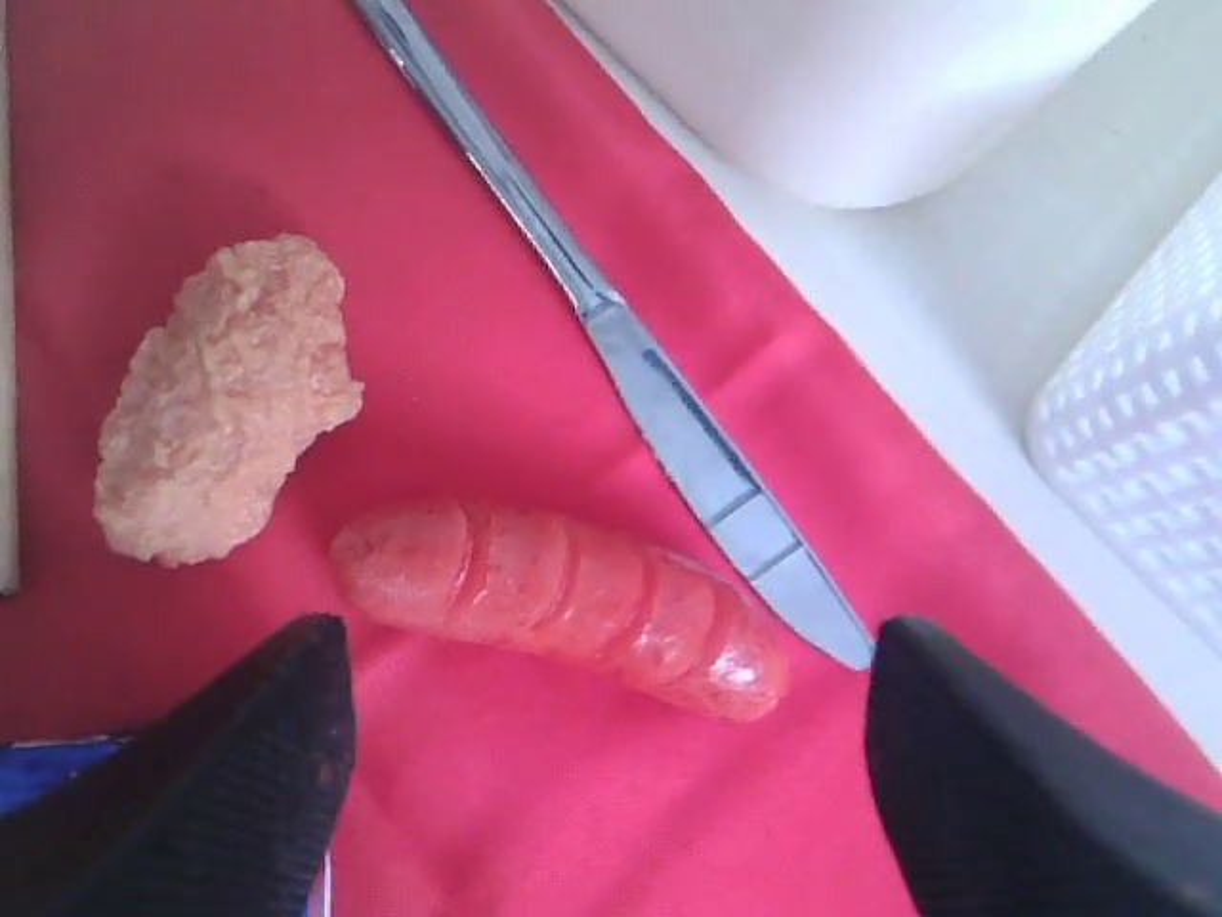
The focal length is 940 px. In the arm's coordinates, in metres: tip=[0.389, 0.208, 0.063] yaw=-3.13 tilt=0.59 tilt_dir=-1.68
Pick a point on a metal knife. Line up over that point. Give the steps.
Metal knife: pixel (650, 409)
Spot straight below the gripper: (580, 669)
Error right in the image ≈ 0.016 m
Error up in the image ≈ 0.057 m
Image right, in the arm's axes = (cos(yaw), sin(yaw)) = (cos(-3.13), sin(-3.13)) = (-1.000, -0.012)
Image up, in the arm's axes = (-sin(yaw), cos(yaw)) = (0.012, -1.000)
Move = error right × image right + error up × image up = 0.016 × (-1.000, -0.012) + 0.057 × (0.012, -1.000) = (-0.015, -0.057) m
Goal = tip + move = (0.389, 0.208) + (-0.015, -0.057) = (0.374, 0.151) m
Length of the move = √((-0.015)² + (-0.057)²) = 0.059 m
Lined up already (within 0.02 m)? 0.059 ≥ 0.02, so no
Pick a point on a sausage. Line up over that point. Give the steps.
Sausage: pixel (556, 598)
Spot straight below the gripper: (580, 669)
Error right in the image ≈ -0.005 m
Error up in the image ≈ 0.013 m
Image right, in the arm's axes = (cos(yaw), sin(yaw)) = (cos(-3.13), sin(-3.13)) = (-1.000, -0.012)
Image up, in the arm's axes = (-sin(yaw), cos(yaw)) = (0.012, -1.000)
Move = error right × image right + error up × image up = -0.005 × (-1.000, -0.012) + 0.013 × (0.012, -1.000) = (0.005, -0.013) m
Goal = tip + move = (0.389, 0.208) + (0.005, -0.013) = (0.394, 0.195) m
Length of the move = √(0.005² + (-0.013)²) = 0.014 m
Lined up already (within 0.02 m)? 0.014 < 0.02, so yes
